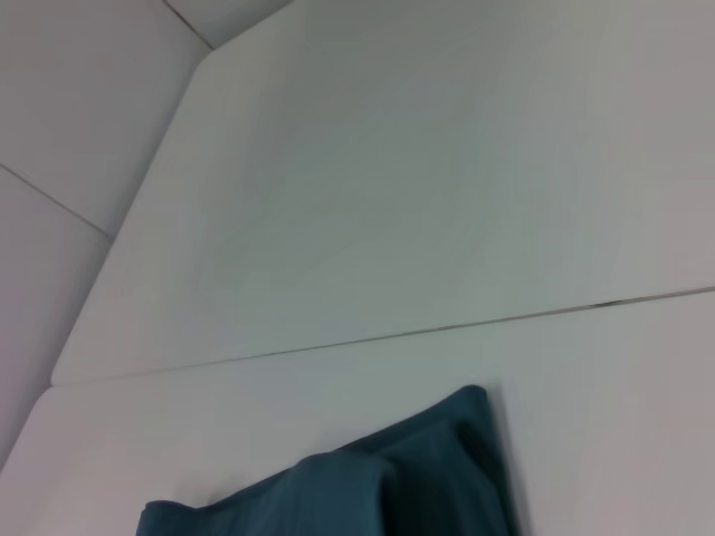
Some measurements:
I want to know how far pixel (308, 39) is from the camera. 88.9 cm
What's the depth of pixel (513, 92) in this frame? 56.0 cm
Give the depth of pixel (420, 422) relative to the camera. 42.6 cm
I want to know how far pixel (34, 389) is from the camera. 83.6 cm
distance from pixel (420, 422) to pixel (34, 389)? 60.2 cm
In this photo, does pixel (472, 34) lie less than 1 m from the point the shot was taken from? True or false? True
